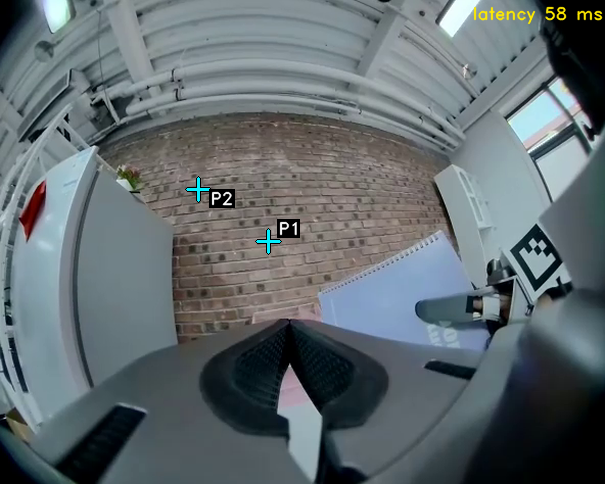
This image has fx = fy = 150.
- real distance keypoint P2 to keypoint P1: 0.536 m
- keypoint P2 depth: 0.786 m
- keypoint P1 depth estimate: 0.811 m
